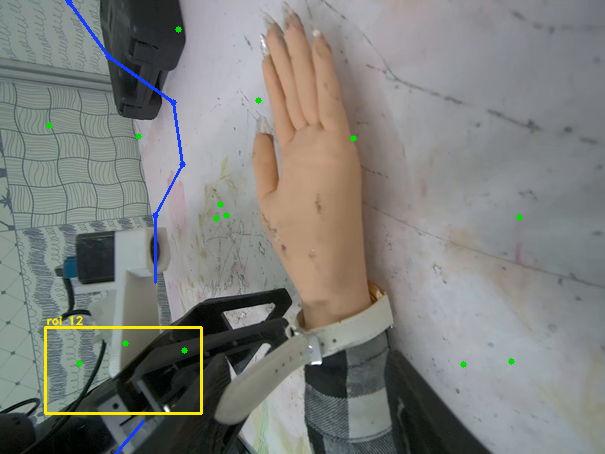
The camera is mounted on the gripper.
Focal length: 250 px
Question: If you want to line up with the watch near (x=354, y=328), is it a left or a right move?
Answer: right

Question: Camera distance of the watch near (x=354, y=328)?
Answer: about 13.5cm

